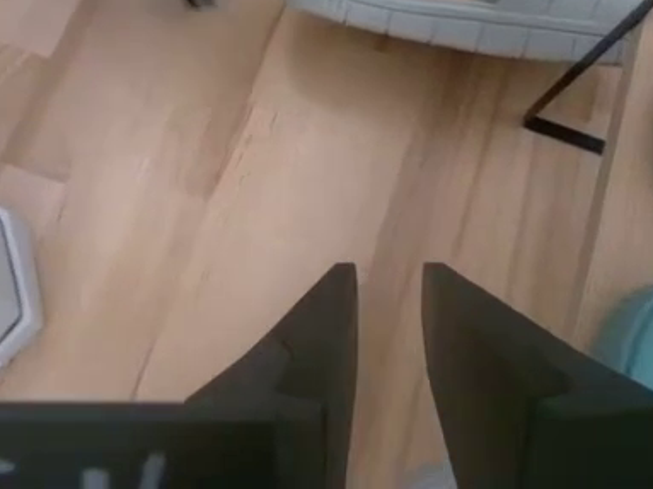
> Are my finger tips less than 20cm off from the resting grey slide? Yes or no?
no
